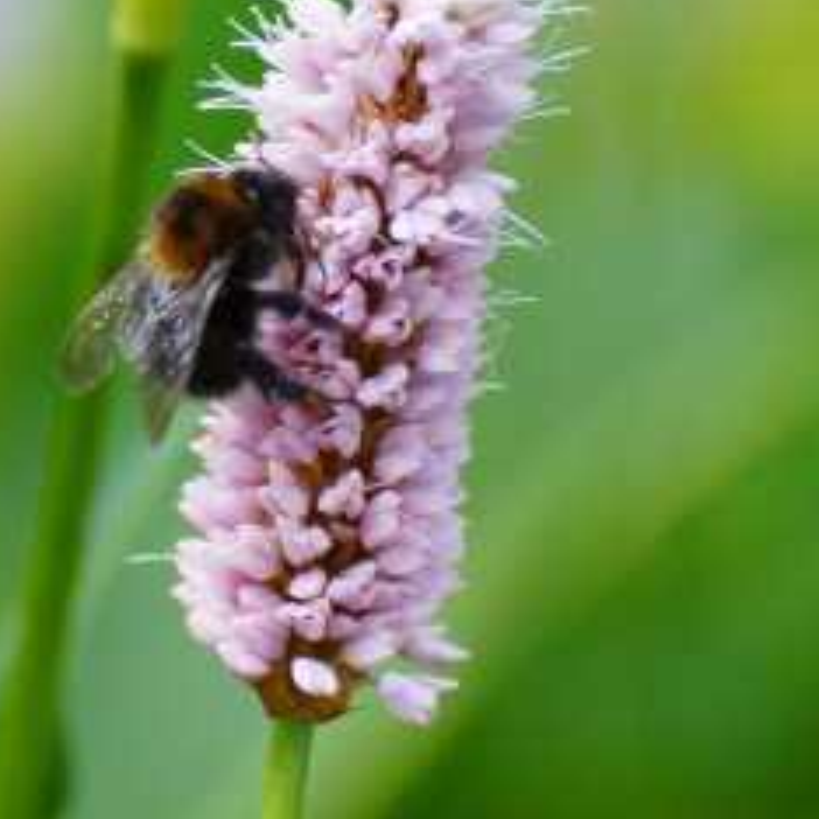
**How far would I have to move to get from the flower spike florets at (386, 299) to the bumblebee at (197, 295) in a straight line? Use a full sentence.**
Taking depth into account, the flower spike florets at (386, 299) and the bumblebee at (197, 295) are 0.024 m apart.

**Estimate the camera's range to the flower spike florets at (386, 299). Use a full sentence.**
In this image, the depth of the flower spike florets at (386, 299) is roughly 0.287 m.

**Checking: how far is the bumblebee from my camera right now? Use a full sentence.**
In camera coordinates, the bumblebee has a depth of 0.309 m.

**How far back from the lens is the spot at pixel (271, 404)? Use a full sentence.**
The camera sees the spot at pixel (271, 404) at a depth of 0.296 m.

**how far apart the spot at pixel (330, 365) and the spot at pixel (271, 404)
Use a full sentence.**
The vector from the spot at pixel (330, 365) to the spot at pixel (271, 404) has a length of 0.007 m.

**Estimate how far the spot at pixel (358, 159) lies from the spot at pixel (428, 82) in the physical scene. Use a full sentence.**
The real-world distance between the spot at pixel (428, 82) and the spot at pixel (358, 159) is approximately 0.006 m.

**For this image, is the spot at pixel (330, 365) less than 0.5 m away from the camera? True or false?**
True

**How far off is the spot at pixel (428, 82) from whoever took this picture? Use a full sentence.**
The depth at the spot at pixel (428, 82) is 0.284 m.

